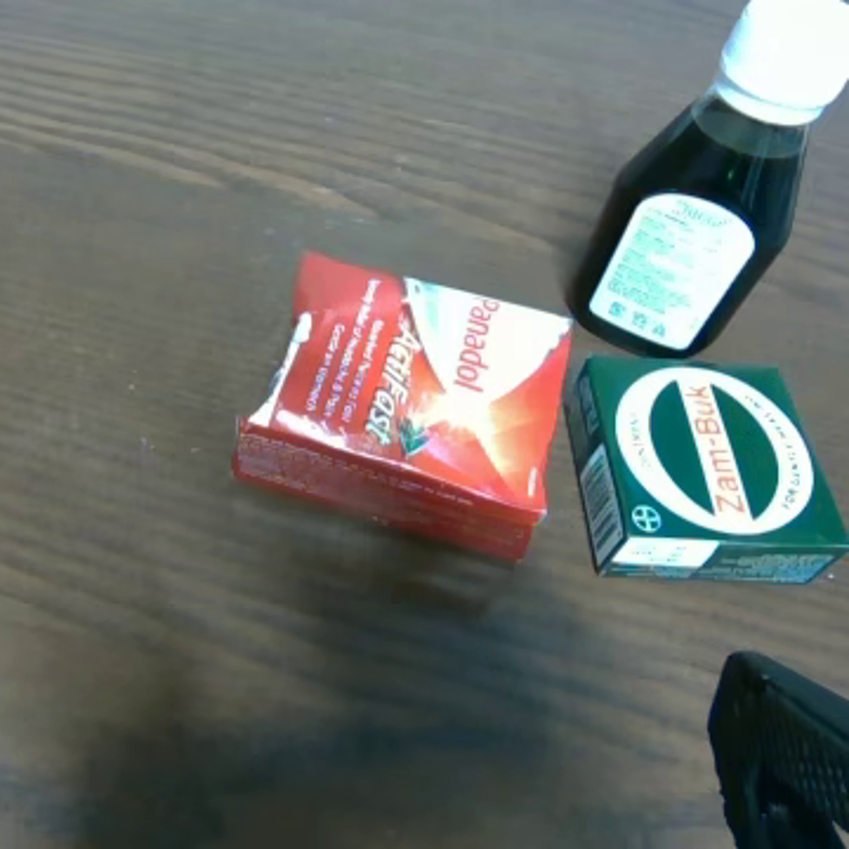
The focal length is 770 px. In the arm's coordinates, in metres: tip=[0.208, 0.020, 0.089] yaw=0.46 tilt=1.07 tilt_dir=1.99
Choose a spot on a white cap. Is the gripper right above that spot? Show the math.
White cap: pixel (800, 38)
Going straight down, the gripper lands at: (287, 821)
Gap right in the picture ≈ 0.113 m
Gap up in the picture ≈ 0.159 m
Picture right, in the arm's axes = (cos(yaw), sin(yaw)) = (cos(0.46), sin(0.46)) = (0.896, 0.444)
Picture up, in the arm's axes = (-sin(yaw), cos(yaw)) = (-0.444, 0.896)
Move = gap right × picture right + gap up × picture up = 0.113 × (0.896, 0.444) + 0.159 × (-0.444, 0.896) = (0.031, 0.193) m
Target = tip + move = (0.208, 0.020) + (0.031, 0.193) = (0.239, 0.213) m
Length of the move = √(0.031² + 0.193²) = 0.195 m
Lined up (within 0.02 m)? 0.195 ≥ 0.02, so no
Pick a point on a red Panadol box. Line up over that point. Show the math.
Red Panadol box: pixel (402, 425)
Going straight down, the gripper lands at: (287, 821)
Gap right in the picture ≈ 0.025 m
Gap up in the picture ≈ 0.093 m
Picture right, in the arm's axes = (cos(yaw), sin(yaw)) = (cos(0.46), sin(0.46)) = (0.896, 0.444)
Picture up, in the arm's axes = (-sin(yaw), cos(yaw)) = (-0.444, 0.896)
Move = gap right × picture right + gap up × picture up = 0.025 × (0.896, 0.444) + 0.093 × (-0.444, 0.896) = (-0.019, 0.094) m
Target = tip + move = (0.208, 0.020) + (-0.019, 0.094) = (0.189, 0.114) m
Length of the move = √((-0.019)² + 0.094²) = 0.096 m
Lined up before moving (within 0.02 m)? 0.096 ≥ 0.02, so no
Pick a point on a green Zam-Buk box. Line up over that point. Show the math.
Green Zam-Buk box: pixel (706, 486)
Going straight down, the gripper lands at: (287, 821)
Gap right in the picture ≈ 0.111 m
Gap up in the picture ≈ 0.081 m
Picture right, in the arm's axes = (cos(yaw), sin(yaw)) = (cos(0.46), sin(0.46)) = (0.896, 0.444)
Picture up, in the arm's axes = (-sin(yaw), cos(yaw)) = (-0.444, 0.896)
Move = gap right × picture right + gap up × picture up = 0.111 × (0.896, 0.444) + 0.081 × (-0.444, 0.896) = (0.063, 0.122) m
Target = tip + move = (0.208, 0.020) + (0.063, 0.122) = (0.271, 0.142) m
Length of the move = √(0.063² + 0.122²) = 0.137 m
Lined up before moving (within 0.02 m)? 0.137 ≥ 0.02, so no
